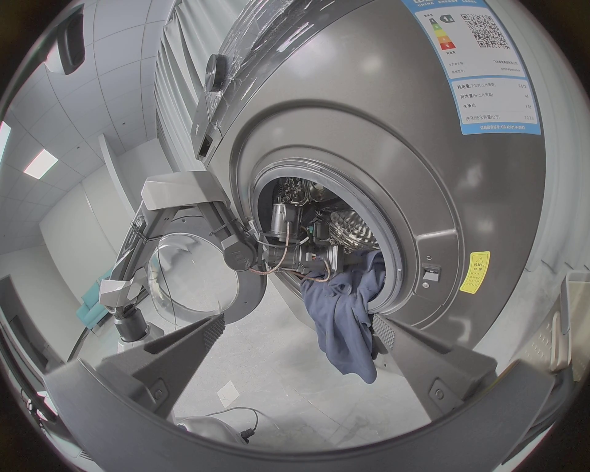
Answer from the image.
### In terms of depth, which comes first from the camera: the spot at column 163, row 282 or the spot at column 366, row 170?
1. the spot at column 163, row 282
2. the spot at column 366, row 170
2. the spot at column 366, row 170

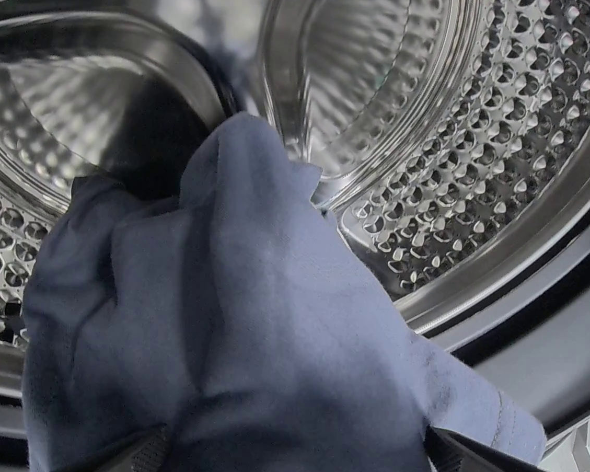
### In terms of depth, which comes first from the camera: the spot at column 345, row 205 or the steel drum located at column 469, row 105?
1. the spot at column 345, row 205
2. the steel drum located at column 469, row 105
2. the steel drum located at column 469, row 105

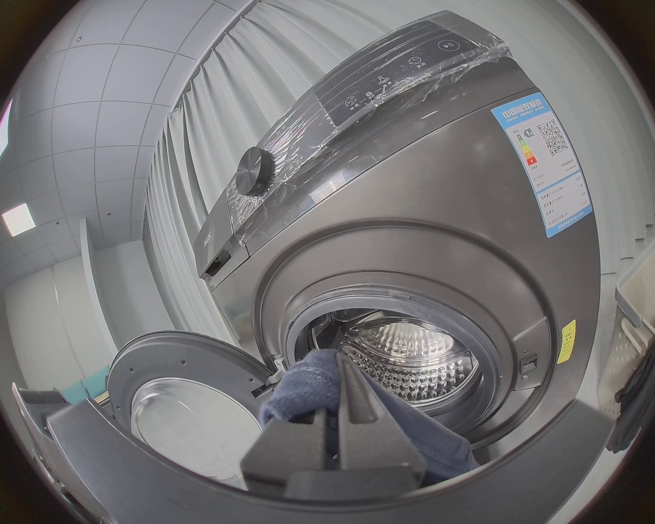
### In terms of depth, which comes first from the camera: the drum located at column 410, row 357 or the spot at column 242, row 281?
1. the drum located at column 410, row 357
2. the spot at column 242, row 281
2. the spot at column 242, row 281

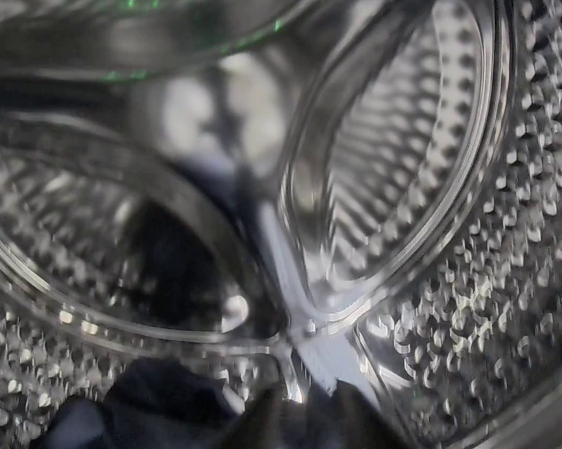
### In terms of depth, which comes first from the camera: the spot at column 508, row 275 or the spot at column 462, row 315?
1. the spot at column 508, row 275
2. the spot at column 462, row 315
1. the spot at column 508, row 275

